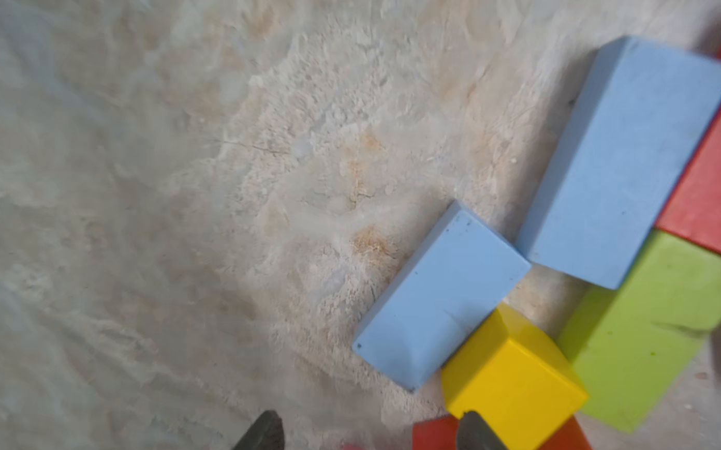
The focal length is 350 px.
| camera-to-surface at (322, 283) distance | 13.0 centimeters |
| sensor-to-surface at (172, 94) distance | 12.2 centimeters |
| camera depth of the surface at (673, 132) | 8.7 centimeters |
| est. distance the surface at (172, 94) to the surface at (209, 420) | 12.7 centimeters |
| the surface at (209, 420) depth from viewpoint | 15.4 centimeters |
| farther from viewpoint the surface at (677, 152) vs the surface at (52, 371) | the surface at (52, 371) |
